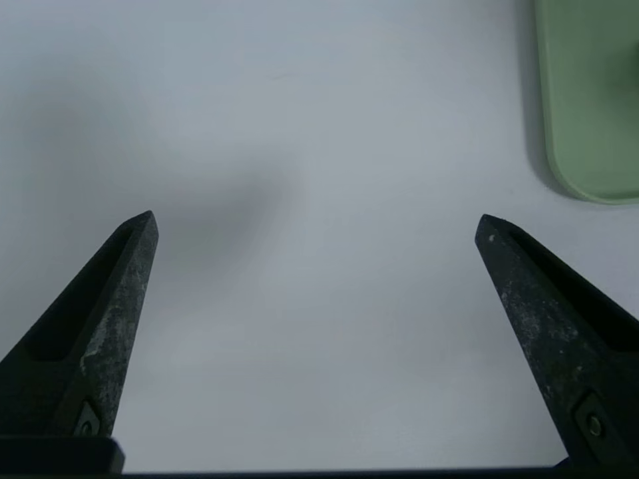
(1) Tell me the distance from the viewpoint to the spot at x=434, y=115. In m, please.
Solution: about 0.261 metres
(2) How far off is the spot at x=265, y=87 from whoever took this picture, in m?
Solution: about 0.260 metres
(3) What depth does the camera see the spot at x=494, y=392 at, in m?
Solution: about 0.261 metres
